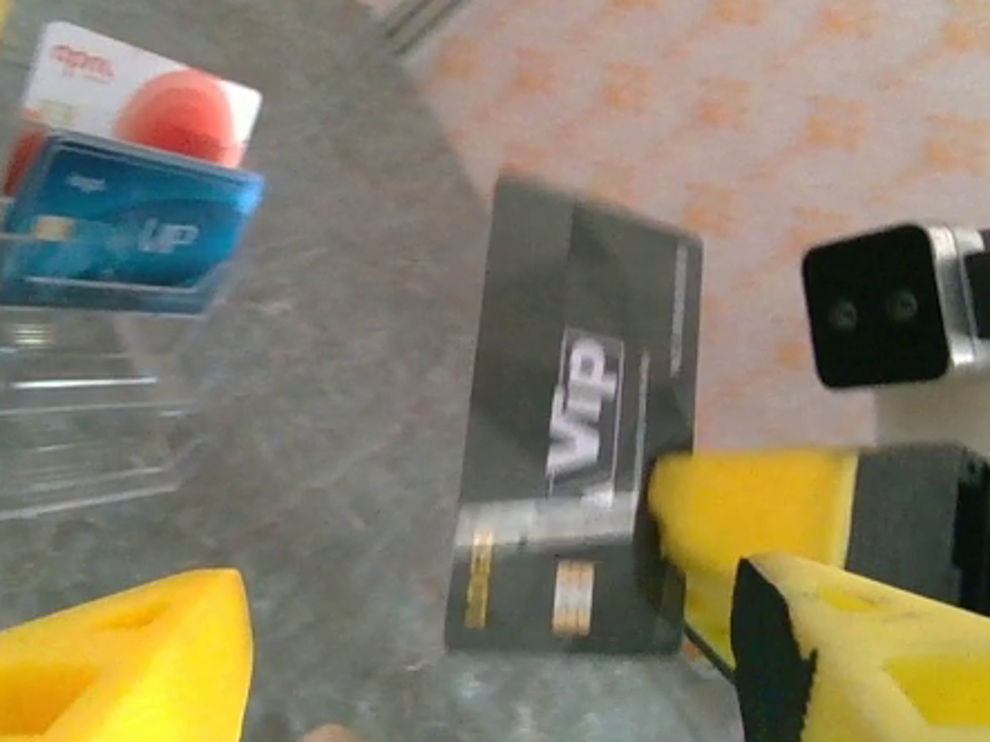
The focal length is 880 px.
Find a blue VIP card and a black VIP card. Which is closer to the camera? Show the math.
Blue VIP card: at (124, 226), depth ≈ 28.6 cm
Black VIP card: at (584, 360), depth ≈ 16.7 cm
Compare the depths: 16.7 < 28.6
Closer to the camera: black VIP card
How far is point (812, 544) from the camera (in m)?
0.158
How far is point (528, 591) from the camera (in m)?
0.152
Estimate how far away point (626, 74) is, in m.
0.811
